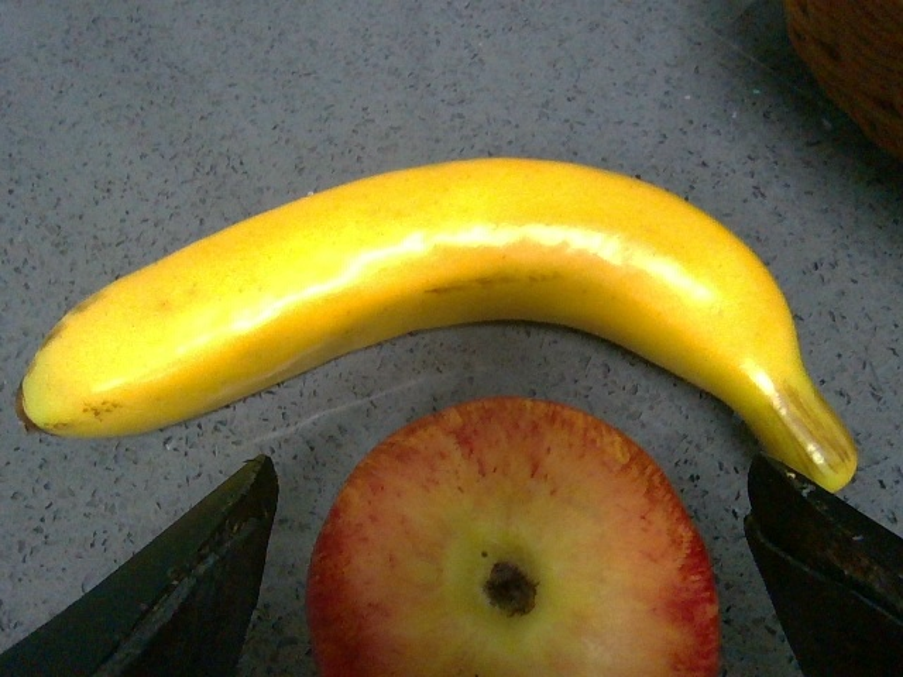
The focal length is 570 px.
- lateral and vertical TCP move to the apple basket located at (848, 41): 4.3 in to the right / 2.6 in up
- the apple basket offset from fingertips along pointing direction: 4.4 in
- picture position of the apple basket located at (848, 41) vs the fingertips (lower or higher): higher
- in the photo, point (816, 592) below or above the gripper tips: below
